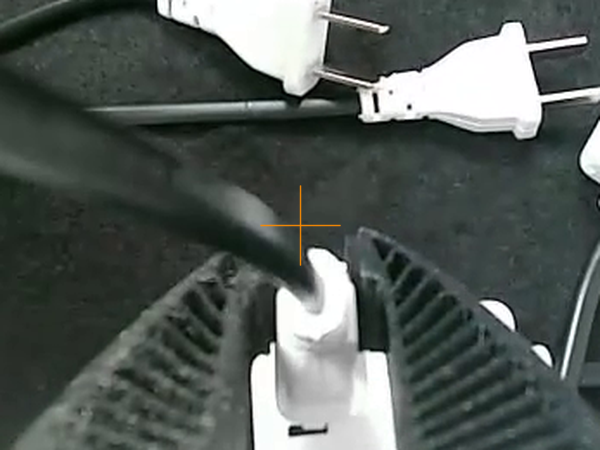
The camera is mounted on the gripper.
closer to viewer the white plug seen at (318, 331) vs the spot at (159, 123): white plug seen at (318, 331)
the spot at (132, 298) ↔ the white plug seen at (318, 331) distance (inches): 2.3
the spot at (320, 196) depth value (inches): 6.6
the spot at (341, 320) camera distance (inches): 4.7
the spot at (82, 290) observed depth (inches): 6.5
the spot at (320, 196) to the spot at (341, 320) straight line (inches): 2.1
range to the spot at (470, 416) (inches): 3.7
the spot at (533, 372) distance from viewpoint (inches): 3.8
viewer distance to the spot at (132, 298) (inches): 6.4
